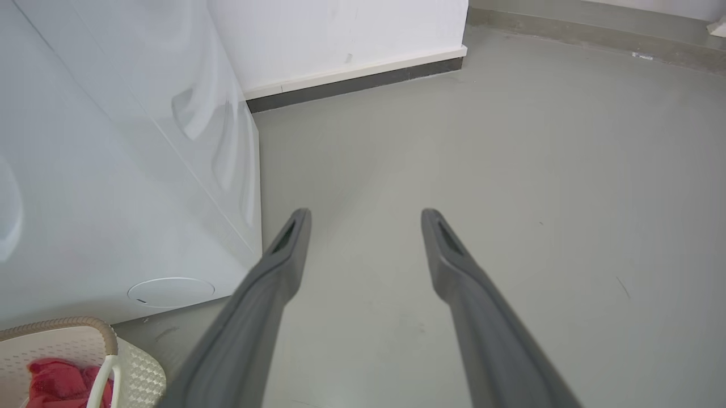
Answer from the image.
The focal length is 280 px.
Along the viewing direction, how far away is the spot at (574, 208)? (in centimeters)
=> 55.8
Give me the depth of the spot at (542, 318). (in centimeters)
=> 43.7
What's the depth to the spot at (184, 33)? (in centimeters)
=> 41.0
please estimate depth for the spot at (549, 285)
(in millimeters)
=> 468
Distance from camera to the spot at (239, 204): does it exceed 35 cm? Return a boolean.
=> true
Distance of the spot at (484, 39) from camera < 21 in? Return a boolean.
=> false
